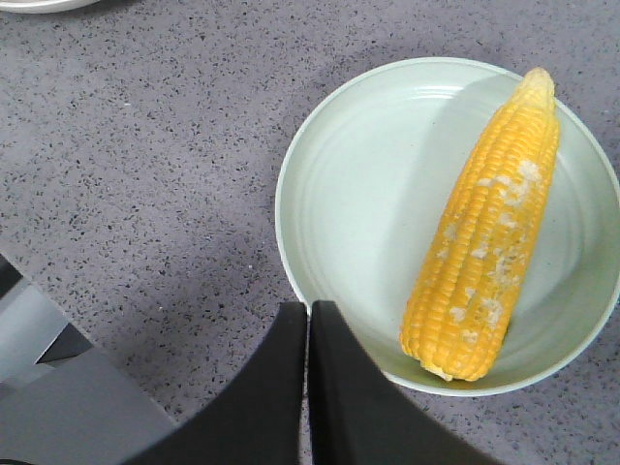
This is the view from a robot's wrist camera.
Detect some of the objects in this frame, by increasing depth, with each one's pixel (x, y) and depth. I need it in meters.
- yellow corn cob: [461, 302], 0.221 m
- light green plate: [365, 183], 0.290 m

